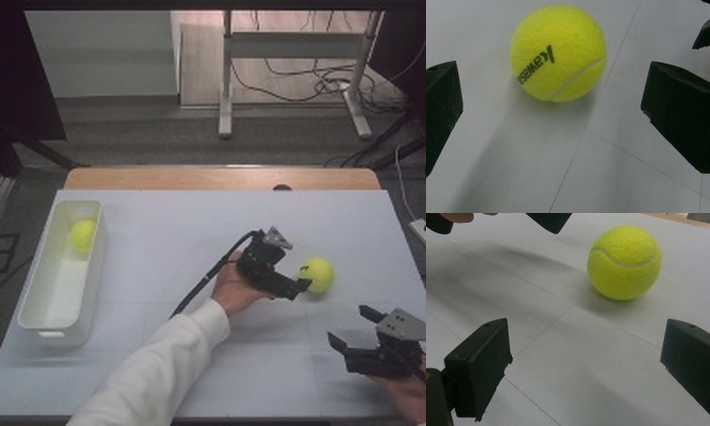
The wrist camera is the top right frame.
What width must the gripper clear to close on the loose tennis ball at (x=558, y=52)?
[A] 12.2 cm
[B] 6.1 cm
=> B
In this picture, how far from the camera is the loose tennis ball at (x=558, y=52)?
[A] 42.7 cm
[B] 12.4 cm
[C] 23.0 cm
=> B
